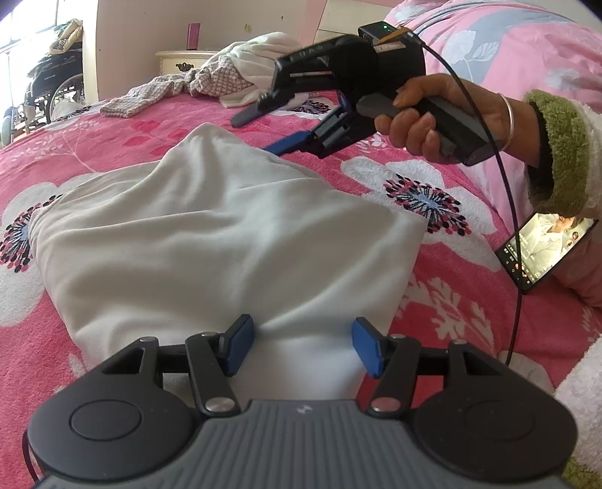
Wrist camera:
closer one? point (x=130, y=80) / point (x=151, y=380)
point (x=151, y=380)
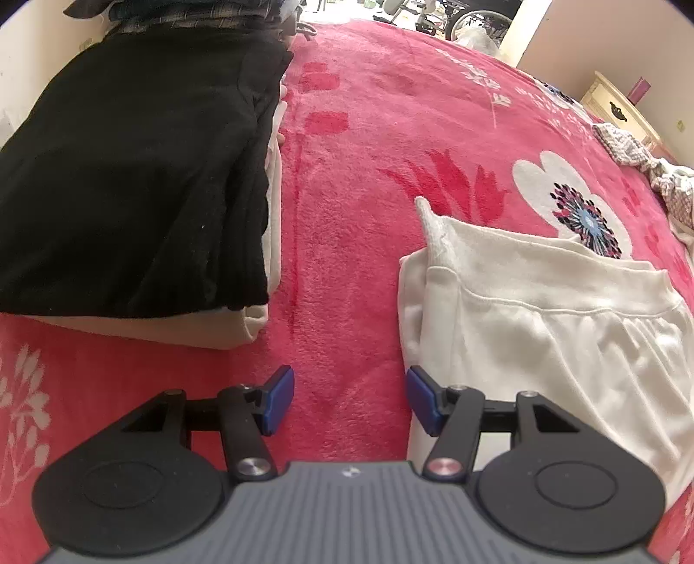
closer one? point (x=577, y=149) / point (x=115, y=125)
point (x=115, y=125)
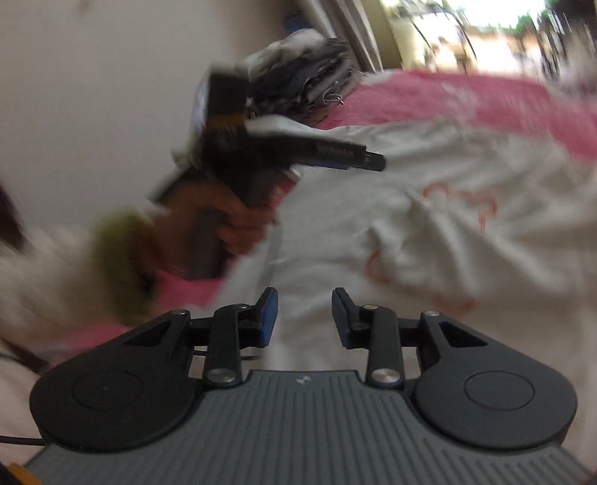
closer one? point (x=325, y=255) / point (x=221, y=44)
point (x=325, y=255)
